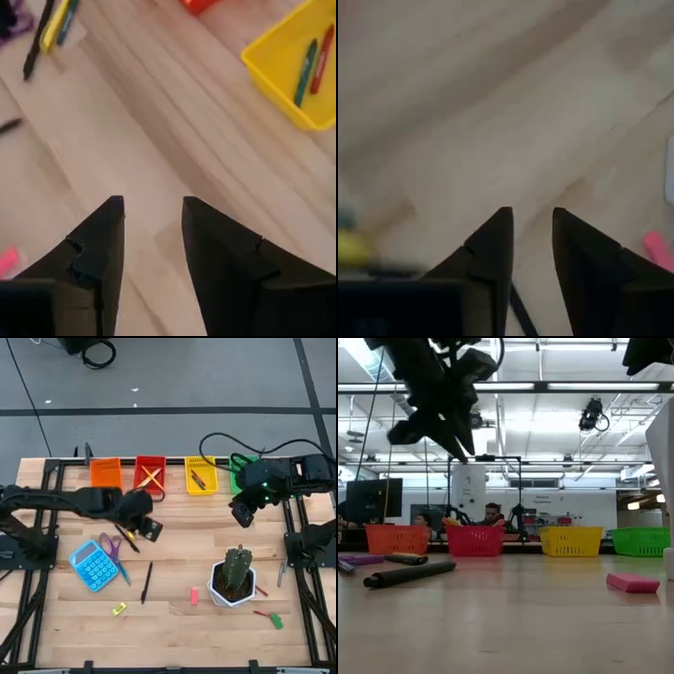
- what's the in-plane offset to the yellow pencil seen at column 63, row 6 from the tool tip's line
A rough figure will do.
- Left by 10 cm, then up by 8 cm.
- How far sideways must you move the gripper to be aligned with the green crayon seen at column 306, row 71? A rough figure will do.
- Right by 20 cm.
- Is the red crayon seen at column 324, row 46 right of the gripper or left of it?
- Right.
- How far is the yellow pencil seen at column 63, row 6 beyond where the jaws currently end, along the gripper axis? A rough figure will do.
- 42 cm.
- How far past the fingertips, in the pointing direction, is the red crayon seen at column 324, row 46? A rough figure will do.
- 31 cm.
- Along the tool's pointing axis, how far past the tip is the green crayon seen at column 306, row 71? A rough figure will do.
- 29 cm.
